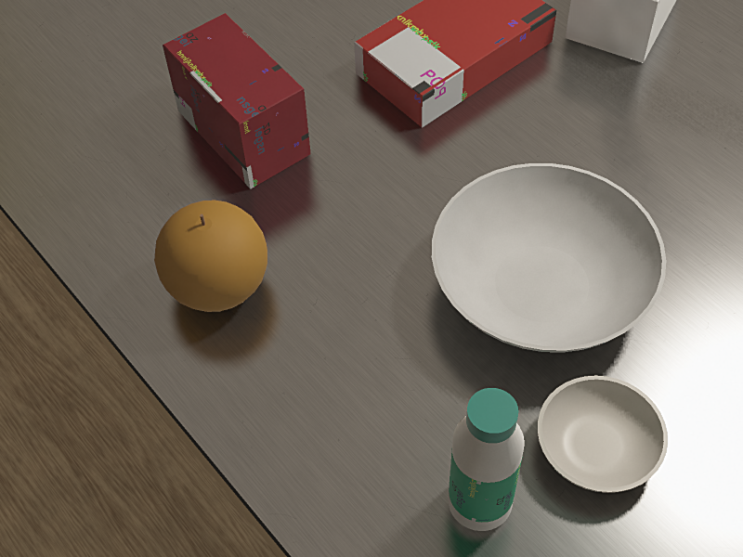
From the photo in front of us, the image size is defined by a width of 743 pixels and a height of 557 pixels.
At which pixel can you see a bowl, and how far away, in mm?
(603, 433), 764 mm

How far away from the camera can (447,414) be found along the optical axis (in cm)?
78.1

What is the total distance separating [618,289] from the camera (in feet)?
2.71

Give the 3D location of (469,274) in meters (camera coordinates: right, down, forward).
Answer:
(0.075, -0.003, 0.837)

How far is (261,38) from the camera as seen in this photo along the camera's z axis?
1.01m

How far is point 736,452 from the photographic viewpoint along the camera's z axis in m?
0.76

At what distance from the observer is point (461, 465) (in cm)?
66.6

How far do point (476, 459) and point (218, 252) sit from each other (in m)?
0.25

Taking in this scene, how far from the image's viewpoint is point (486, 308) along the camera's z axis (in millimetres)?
822

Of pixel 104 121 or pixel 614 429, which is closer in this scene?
pixel 614 429

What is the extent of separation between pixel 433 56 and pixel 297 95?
142 mm

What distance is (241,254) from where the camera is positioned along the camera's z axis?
787 mm

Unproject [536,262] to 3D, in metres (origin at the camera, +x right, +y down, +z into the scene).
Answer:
(0.129, -0.013, 0.851)

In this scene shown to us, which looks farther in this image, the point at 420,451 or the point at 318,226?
the point at 318,226

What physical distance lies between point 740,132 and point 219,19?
45.2 cm

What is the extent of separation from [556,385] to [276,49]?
421 mm

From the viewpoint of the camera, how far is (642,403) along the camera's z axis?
0.76 metres

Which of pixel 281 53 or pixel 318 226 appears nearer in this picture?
pixel 318 226
